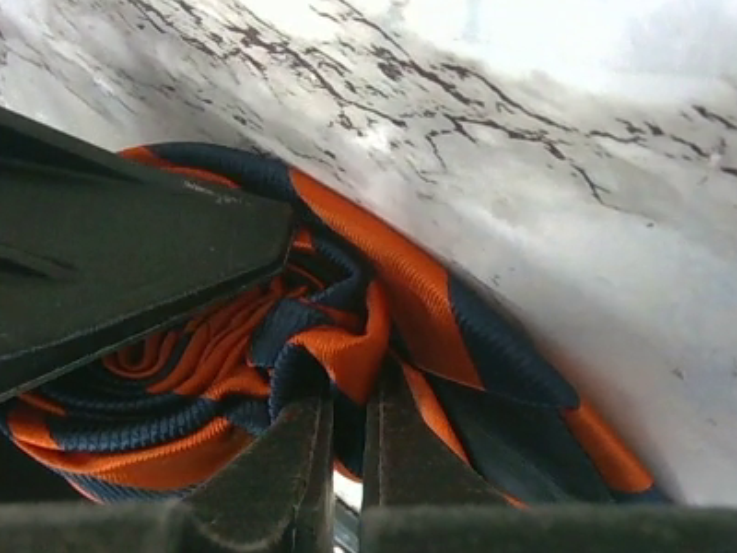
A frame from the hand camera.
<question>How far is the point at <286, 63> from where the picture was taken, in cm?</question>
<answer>10.7</answer>
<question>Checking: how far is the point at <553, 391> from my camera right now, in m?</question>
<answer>0.116</answer>
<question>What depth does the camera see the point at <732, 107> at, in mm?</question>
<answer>64</answer>
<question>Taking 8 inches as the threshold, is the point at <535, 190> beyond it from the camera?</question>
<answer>No</answer>
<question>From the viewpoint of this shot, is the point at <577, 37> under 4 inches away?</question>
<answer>Yes</answer>
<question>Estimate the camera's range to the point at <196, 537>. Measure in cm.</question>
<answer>3.8</answer>
